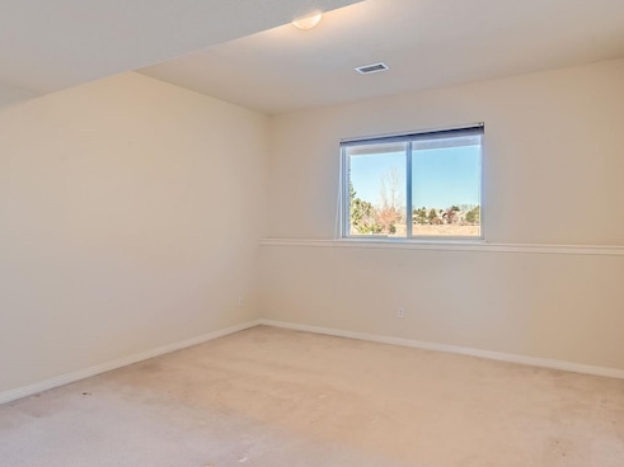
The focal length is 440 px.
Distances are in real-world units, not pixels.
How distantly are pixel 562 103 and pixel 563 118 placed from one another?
0.13 metres

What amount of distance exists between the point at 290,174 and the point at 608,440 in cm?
380

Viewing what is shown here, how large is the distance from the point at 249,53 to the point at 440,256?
2530 millimetres

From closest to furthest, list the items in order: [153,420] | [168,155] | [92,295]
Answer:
[153,420], [92,295], [168,155]

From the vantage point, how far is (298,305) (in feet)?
16.8

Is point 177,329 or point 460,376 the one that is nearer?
point 460,376

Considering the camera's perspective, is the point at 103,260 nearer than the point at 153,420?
No

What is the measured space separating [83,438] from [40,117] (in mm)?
2205

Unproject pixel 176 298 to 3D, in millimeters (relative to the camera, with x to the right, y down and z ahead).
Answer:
(-1308, 628, 4191)

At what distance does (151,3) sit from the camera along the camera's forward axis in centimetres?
184

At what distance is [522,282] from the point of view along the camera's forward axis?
155 inches

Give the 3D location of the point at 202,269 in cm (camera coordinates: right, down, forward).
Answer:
(-113, 37, 449)

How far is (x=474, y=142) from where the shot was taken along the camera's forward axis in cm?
430

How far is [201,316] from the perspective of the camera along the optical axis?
4.49 m

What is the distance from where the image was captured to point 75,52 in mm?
2322

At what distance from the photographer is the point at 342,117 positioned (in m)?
4.88

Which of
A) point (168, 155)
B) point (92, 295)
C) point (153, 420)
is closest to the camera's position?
point (153, 420)

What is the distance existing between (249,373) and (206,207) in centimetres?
182

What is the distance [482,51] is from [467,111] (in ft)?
3.02

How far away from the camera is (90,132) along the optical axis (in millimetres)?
3433

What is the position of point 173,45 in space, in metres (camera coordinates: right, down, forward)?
(-0.73, -0.99, 2.27)

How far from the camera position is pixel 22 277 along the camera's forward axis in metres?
3.02

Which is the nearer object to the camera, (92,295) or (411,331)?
(92,295)
